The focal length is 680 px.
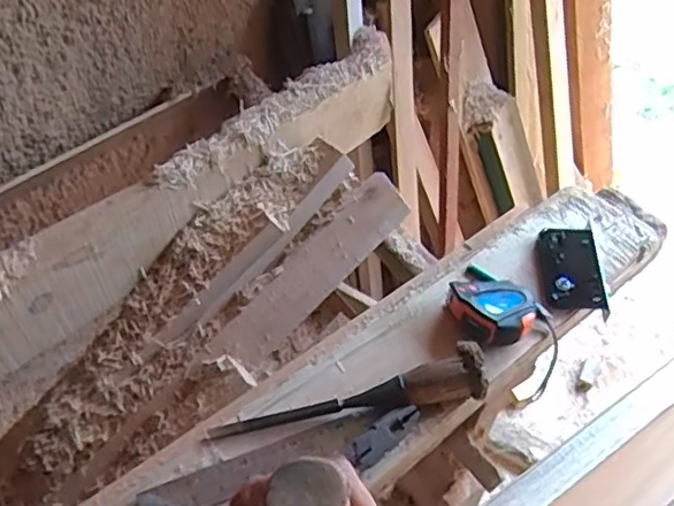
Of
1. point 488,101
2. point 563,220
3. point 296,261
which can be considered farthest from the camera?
point 488,101

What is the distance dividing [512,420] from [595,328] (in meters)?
0.333

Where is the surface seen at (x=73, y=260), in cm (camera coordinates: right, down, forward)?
(-31.0, 0.9, 79.5)

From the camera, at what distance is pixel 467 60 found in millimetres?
1282

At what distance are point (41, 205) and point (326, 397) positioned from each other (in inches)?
26.25

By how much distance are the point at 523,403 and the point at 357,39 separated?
2.694ft

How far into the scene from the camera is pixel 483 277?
764mm

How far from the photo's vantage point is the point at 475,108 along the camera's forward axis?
131.1 cm

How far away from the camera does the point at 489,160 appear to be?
1.371 meters

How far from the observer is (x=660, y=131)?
2226 millimetres

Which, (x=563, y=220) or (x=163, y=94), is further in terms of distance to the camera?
(x=163, y=94)

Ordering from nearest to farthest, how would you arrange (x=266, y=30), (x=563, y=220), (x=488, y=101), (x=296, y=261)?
1. (x=563, y=220)
2. (x=296, y=261)
3. (x=266, y=30)
4. (x=488, y=101)

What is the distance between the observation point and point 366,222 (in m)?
0.931

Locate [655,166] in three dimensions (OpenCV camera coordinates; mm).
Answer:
(982, -268, 2088)

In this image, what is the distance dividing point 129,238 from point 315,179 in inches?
10.12

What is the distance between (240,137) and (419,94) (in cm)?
49.3

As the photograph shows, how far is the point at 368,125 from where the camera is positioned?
106.8 cm

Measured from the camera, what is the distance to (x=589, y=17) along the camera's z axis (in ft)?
4.870

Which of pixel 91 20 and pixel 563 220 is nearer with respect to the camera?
pixel 563 220

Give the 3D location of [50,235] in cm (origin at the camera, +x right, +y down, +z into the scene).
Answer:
(-34.2, -2.1, 80.6)

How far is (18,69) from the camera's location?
0.941 meters

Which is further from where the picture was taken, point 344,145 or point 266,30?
point 266,30

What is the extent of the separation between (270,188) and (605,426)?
0.518 metres
